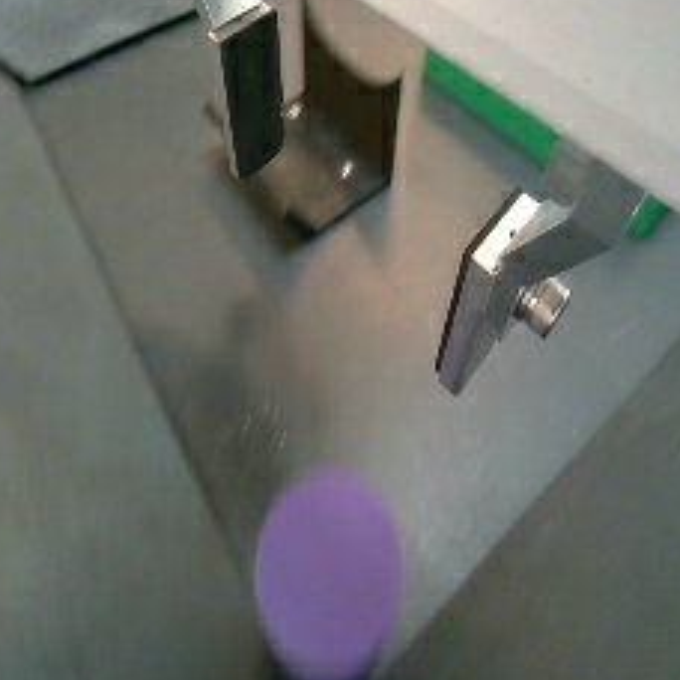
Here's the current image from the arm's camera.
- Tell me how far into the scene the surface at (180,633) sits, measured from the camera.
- 20.1 cm
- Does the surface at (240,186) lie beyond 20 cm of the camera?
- Yes
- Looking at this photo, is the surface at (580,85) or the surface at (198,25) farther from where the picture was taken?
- The surface at (198,25)
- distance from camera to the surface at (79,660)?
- 17.0 cm
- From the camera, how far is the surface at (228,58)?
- 13.8 cm
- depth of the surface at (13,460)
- 20.1 cm
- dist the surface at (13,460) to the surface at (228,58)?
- 16.5 cm
